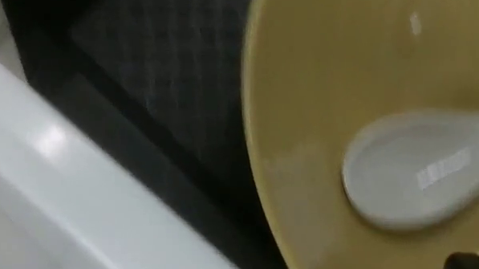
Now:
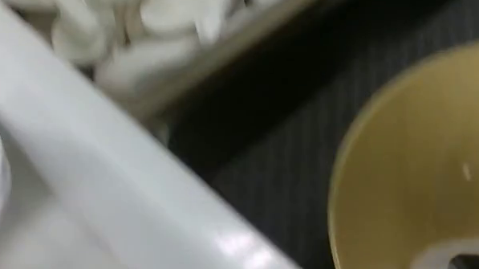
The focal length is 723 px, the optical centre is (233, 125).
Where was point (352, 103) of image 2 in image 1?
out of view
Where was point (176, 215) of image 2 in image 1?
[15, 159]
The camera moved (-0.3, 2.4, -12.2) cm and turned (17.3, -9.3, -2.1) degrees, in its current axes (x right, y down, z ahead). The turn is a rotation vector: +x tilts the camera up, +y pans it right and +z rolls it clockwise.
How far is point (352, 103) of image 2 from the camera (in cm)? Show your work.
In image 1: out of view, so can't triangulate
Depth ≈ 45.8 cm
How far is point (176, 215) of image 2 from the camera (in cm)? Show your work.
In image 1: (15, 159)
Lens distortion: small
Without the rotation = (15, 159) rotated by (-17.3, 9.3, 2.1) degrees = (125, 377)
Shift in y = 377 − 215 = 162 px
Pixels from centre = 377 − 125 = 252 px
Depth = (focal length × move down − pixels from centre × move ahead) ÷ shift = (723 × 2.4 − 252 × (-12.2)) ÷ 162 = (1735.2 − (-3074.4)) ÷ 162 = 4809.6 ÷ 162 = 29.7 cm
